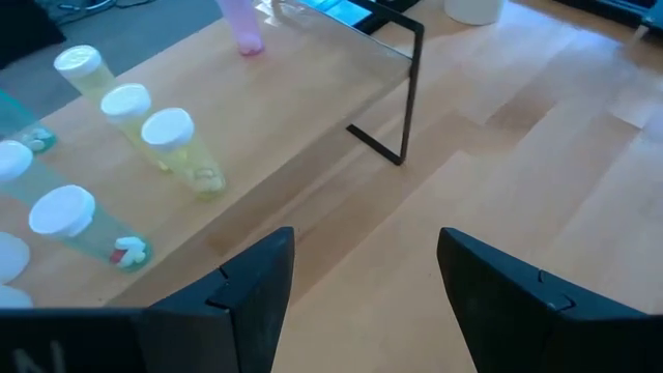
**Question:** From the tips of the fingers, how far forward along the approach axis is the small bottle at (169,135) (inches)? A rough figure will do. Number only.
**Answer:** 3

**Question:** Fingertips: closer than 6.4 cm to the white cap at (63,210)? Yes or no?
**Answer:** no

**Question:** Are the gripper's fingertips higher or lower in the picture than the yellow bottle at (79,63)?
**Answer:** lower

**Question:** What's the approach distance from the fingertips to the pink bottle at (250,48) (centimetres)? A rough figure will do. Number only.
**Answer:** 23

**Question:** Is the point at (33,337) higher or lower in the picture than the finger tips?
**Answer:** lower

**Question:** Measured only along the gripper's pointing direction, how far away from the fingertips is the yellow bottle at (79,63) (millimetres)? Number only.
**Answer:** 140

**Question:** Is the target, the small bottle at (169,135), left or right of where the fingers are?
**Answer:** left

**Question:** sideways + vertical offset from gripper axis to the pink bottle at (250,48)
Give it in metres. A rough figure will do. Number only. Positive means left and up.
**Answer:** [+0.09, +0.07]

